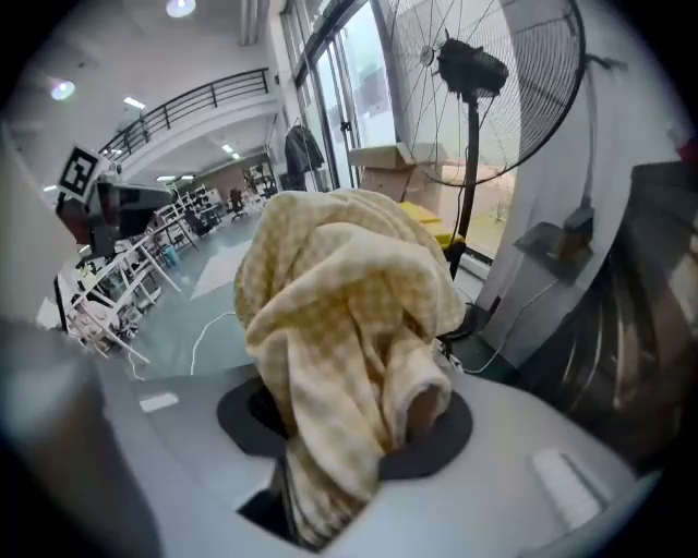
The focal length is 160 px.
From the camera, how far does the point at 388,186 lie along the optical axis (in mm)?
900

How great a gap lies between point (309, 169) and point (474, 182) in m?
2.735

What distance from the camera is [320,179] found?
331.0cm

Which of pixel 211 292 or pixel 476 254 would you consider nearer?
pixel 476 254

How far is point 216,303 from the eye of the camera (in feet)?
4.093

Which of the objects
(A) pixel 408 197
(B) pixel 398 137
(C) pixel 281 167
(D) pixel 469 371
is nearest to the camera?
(D) pixel 469 371

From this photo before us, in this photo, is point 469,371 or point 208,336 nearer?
point 469,371

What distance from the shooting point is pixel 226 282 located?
148.9 cm

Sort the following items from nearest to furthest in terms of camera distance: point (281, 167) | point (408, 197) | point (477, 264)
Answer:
point (408, 197) → point (477, 264) → point (281, 167)

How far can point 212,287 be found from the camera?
1472 mm

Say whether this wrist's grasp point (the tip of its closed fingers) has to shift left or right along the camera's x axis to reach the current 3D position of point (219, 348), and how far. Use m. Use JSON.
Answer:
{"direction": "left", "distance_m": 0.796}

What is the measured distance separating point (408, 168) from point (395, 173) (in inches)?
3.77

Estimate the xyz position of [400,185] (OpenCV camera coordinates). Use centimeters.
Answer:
(32.0, -48.3, 82.0)

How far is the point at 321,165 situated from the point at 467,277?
2.844 meters

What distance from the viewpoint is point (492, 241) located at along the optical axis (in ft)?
3.079

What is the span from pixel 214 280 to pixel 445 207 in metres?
2.293

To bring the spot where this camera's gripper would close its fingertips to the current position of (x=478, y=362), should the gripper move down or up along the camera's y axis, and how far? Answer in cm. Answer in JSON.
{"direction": "down", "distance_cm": 35.6}

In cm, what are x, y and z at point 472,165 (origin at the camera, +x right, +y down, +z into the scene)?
(44.1, -36.7, 41.3)

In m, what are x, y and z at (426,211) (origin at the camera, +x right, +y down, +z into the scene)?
(0.318, -0.233, 0.563)

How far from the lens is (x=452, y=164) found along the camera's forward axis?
793mm

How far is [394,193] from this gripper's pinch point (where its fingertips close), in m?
0.966

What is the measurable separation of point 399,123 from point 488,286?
4.462 feet

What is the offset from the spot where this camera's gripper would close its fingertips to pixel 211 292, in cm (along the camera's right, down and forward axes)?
(-130.9, 13.9, 129.2)

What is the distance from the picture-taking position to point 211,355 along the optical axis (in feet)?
2.755

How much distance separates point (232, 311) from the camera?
3.759ft

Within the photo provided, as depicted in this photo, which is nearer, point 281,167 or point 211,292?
point 211,292

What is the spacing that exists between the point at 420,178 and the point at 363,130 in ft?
4.224
